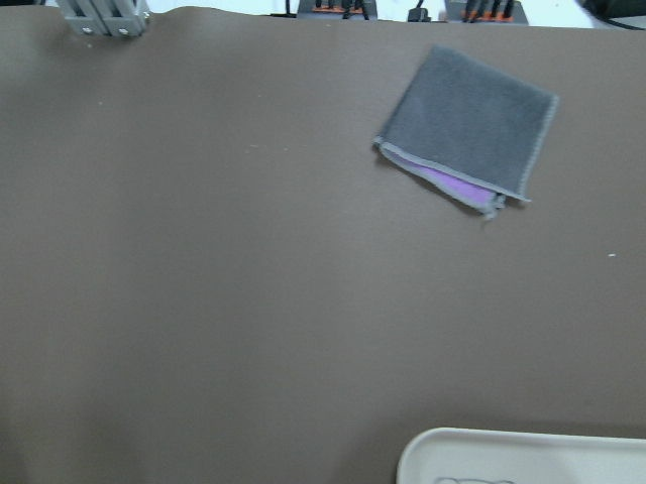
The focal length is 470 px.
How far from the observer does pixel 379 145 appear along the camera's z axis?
0.403m

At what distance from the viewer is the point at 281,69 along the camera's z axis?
1.399ft

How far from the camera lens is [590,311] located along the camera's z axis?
37.5 centimetres

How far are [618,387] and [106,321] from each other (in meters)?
0.402

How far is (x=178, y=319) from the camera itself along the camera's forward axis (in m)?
0.368

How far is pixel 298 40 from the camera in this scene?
434mm

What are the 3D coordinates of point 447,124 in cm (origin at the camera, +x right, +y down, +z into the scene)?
(10.7, -10.1, 40.5)

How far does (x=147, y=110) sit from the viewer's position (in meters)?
0.414

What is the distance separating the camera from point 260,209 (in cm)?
39.3

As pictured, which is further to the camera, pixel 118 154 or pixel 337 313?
pixel 118 154

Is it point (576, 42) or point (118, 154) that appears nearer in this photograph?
point (118, 154)

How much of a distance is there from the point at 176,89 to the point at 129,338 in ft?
0.724

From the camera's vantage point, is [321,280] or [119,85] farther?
[119,85]

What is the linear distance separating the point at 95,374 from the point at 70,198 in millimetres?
148

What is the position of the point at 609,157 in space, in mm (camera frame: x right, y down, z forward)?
(250, -73, 409)

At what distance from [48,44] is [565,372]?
53.0cm

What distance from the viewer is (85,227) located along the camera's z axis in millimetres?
386

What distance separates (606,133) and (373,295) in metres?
0.257

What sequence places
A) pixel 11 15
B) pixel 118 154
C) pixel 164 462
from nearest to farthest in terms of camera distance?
pixel 164 462, pixel 118 154, pixel 11 15

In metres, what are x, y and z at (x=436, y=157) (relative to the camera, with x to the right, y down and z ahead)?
(0.095, -0.070, 0.397)

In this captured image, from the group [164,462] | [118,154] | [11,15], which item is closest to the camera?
[164,462]

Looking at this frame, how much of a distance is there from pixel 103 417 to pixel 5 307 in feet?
0.394

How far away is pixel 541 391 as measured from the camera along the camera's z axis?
35.9cm
